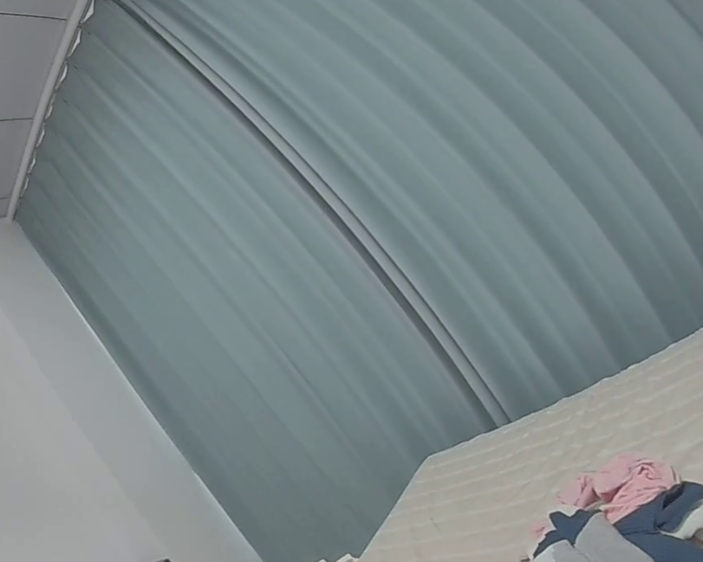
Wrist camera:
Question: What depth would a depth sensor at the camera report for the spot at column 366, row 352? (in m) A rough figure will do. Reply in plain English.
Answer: Depth: 1.8 metres.

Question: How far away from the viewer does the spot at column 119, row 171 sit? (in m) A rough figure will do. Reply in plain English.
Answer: About 2.0 metres from the camera.

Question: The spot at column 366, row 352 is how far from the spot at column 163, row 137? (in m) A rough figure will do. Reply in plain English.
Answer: Approximately 1.3 metres.

